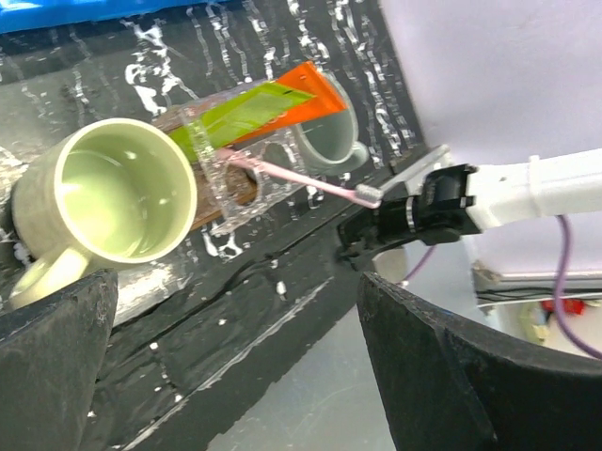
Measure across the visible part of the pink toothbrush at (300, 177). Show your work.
Physical size ~ 13.4 cm
Opposite edges: (217, 153), (380, 200)
Size in pixels = sqrt((380 - 217)**2 + (200 - 153)**2) = 170 px
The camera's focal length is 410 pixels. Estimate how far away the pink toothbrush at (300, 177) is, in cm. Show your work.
Depth = focal length * physical size / size in pixels = 410 * 13.4 / 170 = 32.3 cm
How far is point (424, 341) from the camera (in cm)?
9.5
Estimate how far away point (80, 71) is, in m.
0.355
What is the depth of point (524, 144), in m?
0.693
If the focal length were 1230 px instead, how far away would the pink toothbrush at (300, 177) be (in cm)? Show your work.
Depth = focal length * physical size / size in pixels = 1230 * 13.4 / 170 = 97.0 cm
